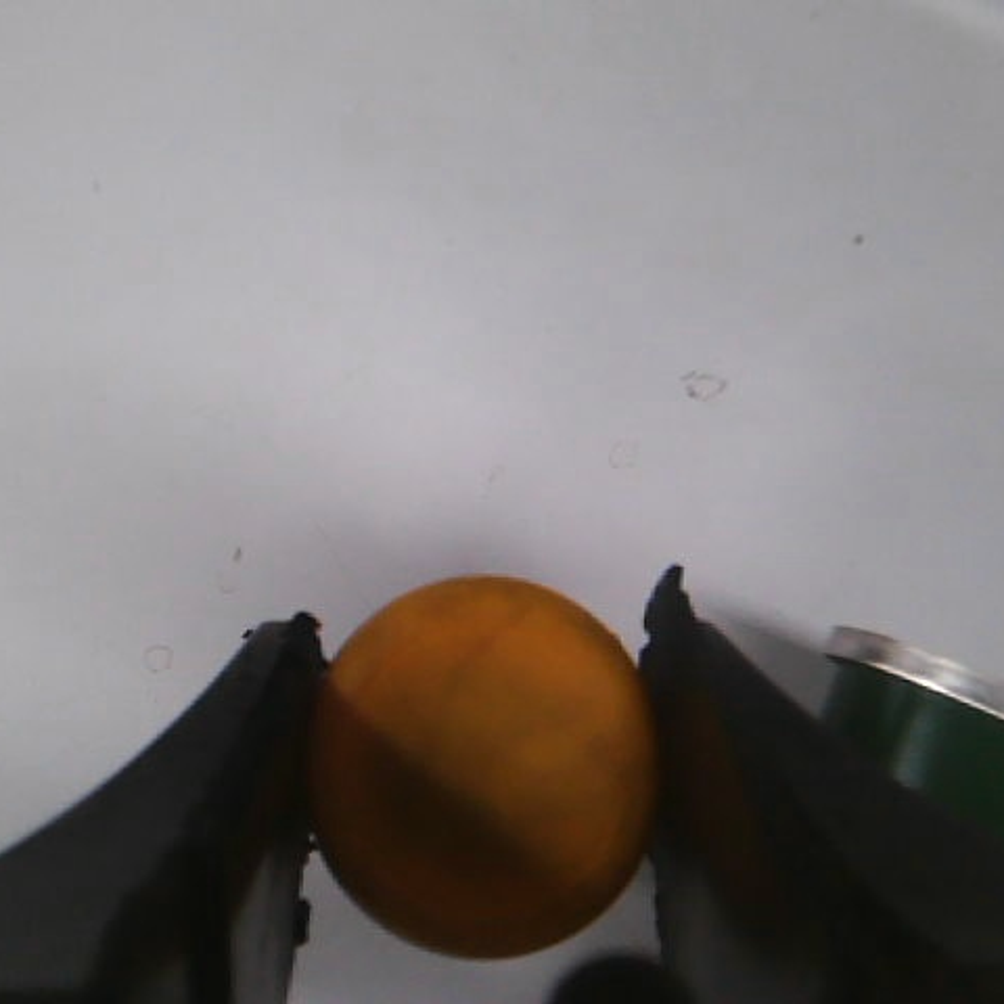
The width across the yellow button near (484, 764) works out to 37 millimetres.
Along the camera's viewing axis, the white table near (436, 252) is 223 millimetres out.
